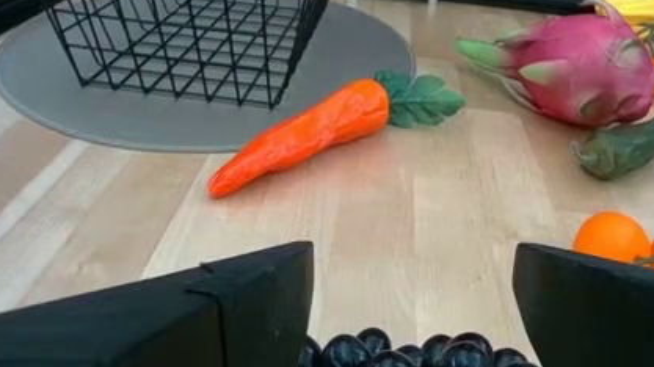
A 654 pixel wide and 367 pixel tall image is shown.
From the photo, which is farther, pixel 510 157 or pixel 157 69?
pixel 157 69

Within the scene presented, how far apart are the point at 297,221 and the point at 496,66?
0.273 metres

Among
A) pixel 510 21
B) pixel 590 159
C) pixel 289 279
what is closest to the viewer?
pixel 289 279

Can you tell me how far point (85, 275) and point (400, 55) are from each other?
1.296 ft

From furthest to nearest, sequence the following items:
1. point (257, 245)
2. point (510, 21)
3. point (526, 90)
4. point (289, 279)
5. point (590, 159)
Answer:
point (510, 21)
point (526, 90)
point (590, 159)
point (257, 245)
point (289, 279)

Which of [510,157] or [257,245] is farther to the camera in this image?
[510,157]

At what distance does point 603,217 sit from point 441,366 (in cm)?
16.4

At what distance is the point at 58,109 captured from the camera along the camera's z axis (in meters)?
0.425

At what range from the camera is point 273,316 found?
84 millimetres

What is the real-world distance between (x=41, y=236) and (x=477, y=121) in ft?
1.148

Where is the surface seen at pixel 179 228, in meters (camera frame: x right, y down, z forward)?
(-0.091, 0.028, 0.325)

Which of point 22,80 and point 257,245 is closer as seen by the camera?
point 257,245

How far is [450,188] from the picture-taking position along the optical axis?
373mm

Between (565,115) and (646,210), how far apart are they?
0.383 ft

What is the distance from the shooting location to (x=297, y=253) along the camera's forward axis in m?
0.097

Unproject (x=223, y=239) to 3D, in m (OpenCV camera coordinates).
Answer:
(-0.062, 0.034, 0.318)

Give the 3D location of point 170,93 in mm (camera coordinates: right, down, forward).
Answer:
(-140, -82, 469)

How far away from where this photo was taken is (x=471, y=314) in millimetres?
282

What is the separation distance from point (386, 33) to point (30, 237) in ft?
1.446

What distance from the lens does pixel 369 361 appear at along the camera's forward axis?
0.206 meters

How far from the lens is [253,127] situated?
426 mm

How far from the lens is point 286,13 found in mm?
649

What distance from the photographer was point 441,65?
0.554 metres
